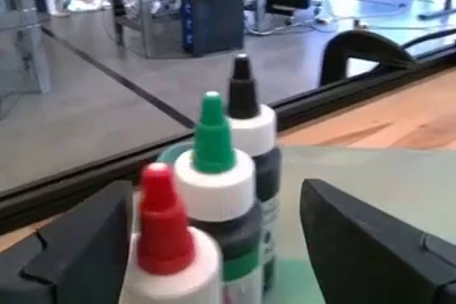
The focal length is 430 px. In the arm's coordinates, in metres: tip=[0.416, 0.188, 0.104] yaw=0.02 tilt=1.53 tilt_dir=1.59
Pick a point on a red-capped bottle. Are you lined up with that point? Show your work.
Red-capped bottle: at (163, 269)
Going straight down, the gripper lands at: (219, 232)
Offset right in the picture ≈ -0.014 m
Offset up in the picture ≈ -0.016 m
Picture right, in the arm's axes = (cos(yaw), sin(yaw)) = (cos(0.02), sin(0.02)) = (1.000, 0.020)
Picture up, in the arm's axes = (-sin(yaw), cos(yaw)) = (-0.020, 1.000)
Move = offset right · picture right + offset up · picture up = -0.014 · (1.000, 0.020) + (-0.016) · (-0.020, 1.000) = (-0.014, -0.016) m
Goal = tip + move = (0.416, 0.188) + (-0.014, -0.016) = (0.402, 0.172) m
Length of the move = √((-0.014)² + (-0.016)²) = 0.021 m
Lined up (within 0.02 m)? 0.021 ≥ 0.02, so no
